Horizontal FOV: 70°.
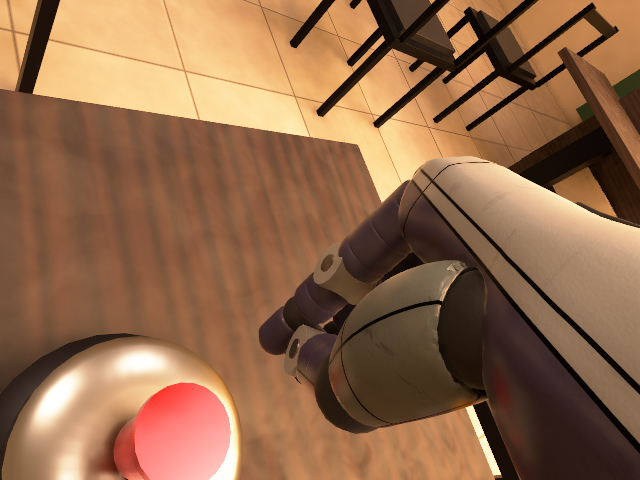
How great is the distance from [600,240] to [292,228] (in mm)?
412

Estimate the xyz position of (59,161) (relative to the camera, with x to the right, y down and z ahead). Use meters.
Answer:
(-0.198, -0.060, 0.348)

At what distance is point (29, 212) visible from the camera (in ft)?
1.044

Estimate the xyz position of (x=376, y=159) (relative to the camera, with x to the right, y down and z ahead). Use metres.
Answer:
(0.261, -0.371, 2.107)

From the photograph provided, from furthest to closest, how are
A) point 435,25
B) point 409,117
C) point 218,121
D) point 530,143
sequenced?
point 530,143
point 409,117
point 435,25
point 218,121

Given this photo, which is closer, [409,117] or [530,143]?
[409,117]

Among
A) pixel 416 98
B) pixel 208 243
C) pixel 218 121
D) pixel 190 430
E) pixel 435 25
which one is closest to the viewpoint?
pixel 190 430

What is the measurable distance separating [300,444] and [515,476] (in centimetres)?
84.0

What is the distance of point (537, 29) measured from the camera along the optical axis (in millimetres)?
5014

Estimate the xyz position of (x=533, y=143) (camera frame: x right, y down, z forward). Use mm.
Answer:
(1742, -788, 3730)

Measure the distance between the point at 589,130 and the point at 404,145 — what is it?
103.5 centimetres

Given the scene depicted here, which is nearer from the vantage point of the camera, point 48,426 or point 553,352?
point 553,352

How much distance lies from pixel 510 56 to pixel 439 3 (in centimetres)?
112.0

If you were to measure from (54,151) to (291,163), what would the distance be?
0.240 meters

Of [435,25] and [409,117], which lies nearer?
[435,25]

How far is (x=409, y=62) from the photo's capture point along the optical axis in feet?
9.363

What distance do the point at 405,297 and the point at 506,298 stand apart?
2.1cm

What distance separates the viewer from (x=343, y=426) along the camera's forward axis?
114 mm

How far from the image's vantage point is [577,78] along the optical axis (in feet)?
6.711

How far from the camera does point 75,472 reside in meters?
0.209

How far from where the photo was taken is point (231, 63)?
5.759ft

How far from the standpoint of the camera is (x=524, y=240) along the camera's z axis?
3.00 inches

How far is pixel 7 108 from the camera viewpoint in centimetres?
34.1
